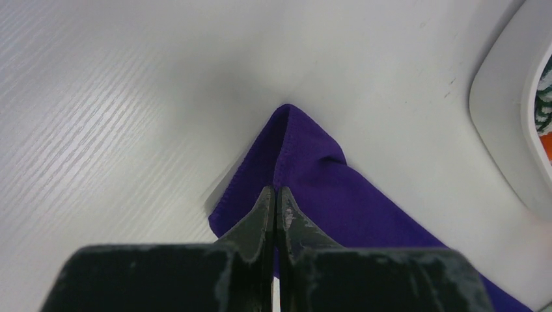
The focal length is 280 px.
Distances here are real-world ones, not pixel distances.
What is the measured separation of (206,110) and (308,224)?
0.163 meters

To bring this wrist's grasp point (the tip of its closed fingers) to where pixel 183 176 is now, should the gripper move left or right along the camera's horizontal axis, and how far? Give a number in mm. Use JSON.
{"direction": "left", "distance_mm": 77}

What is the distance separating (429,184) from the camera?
0.347 meters

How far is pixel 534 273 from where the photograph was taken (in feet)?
1.642

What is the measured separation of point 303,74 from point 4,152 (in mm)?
225

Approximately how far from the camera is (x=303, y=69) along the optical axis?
0.826 feet

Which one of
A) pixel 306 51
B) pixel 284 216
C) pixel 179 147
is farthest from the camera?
pixel 306 51

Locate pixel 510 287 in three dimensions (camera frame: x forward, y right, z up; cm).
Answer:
(47.9, 39.6, -22.5)

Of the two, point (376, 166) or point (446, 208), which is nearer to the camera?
point (376, 166)

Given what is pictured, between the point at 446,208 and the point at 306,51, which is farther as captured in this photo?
the point at 446,208

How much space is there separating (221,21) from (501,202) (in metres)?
0.459

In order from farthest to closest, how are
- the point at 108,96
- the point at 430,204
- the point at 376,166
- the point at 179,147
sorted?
the point at 430,204, the point at 376,166, the point at 179,147, the point at 108,96

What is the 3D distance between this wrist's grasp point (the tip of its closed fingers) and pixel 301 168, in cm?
10.3

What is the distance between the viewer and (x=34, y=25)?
176 mm

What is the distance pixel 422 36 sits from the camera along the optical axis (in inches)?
11.62

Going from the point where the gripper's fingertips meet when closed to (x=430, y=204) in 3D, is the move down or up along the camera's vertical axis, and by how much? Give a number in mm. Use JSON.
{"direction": "down", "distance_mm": 42}

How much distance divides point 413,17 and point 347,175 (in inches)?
6.97

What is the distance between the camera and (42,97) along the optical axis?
18.4 cm

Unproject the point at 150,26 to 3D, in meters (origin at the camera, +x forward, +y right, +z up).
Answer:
(0.199, -0.093, 0.093)

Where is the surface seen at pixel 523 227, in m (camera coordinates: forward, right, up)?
(0.456, 0.398, -0.116)

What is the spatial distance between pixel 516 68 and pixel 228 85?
284 millimetres

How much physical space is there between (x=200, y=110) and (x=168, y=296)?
20.8cm

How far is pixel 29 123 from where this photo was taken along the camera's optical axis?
185 mm

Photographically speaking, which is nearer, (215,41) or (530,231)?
(215,41)

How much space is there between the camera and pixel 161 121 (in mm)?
215

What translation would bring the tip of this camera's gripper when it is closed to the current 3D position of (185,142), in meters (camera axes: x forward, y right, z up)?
(0.076, -0.074, 0.031)

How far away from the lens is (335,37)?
0.842 ft
